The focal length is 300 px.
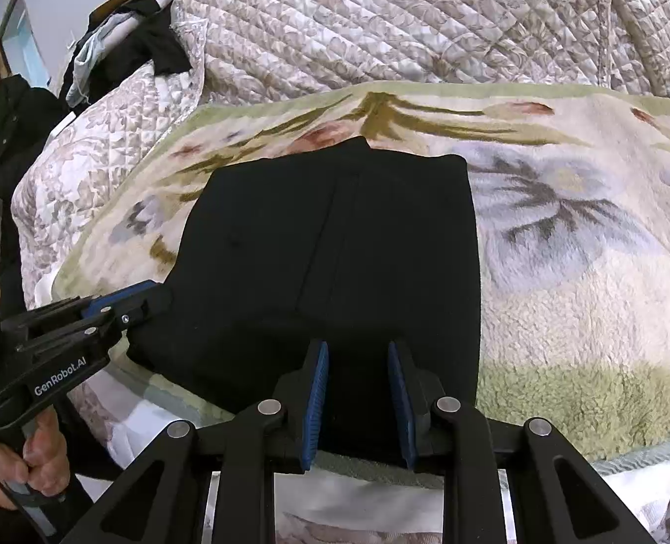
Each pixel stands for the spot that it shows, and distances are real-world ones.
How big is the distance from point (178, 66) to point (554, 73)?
706 millimetres

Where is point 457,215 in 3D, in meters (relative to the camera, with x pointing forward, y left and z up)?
(0.157, -0.067, 0.032)

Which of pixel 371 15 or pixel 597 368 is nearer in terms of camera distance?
pixel 597 368

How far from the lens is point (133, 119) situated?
1.318 feet

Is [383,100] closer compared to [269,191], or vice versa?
[269,191]

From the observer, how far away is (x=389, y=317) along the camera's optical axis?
0.129m

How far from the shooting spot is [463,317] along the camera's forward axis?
0.402 feet

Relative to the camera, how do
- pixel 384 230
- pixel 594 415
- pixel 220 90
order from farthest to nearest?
pixel 220 90
pixel 384 230
pixel 594 415

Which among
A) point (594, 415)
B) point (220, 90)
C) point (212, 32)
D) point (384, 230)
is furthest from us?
point (220, 90)

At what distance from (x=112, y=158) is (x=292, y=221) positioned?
1.423 ft

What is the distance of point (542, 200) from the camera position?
0.173 meters

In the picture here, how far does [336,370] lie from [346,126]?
276 mm

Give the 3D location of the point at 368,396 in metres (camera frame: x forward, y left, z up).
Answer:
(0.114, -0.013, -0.050)

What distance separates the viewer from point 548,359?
110 millimetres

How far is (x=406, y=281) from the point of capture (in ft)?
0.451

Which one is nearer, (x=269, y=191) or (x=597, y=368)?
(x=597, y=368)

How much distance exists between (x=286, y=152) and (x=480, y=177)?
0.626 ft

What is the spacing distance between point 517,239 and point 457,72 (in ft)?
1.223

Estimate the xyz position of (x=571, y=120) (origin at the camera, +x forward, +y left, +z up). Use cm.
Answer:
(23.1, -26.1, 17.3)

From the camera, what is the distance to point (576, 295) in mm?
122

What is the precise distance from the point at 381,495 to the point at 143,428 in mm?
155

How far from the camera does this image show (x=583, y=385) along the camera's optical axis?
0.096 metres

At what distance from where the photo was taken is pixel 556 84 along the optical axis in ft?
0.953
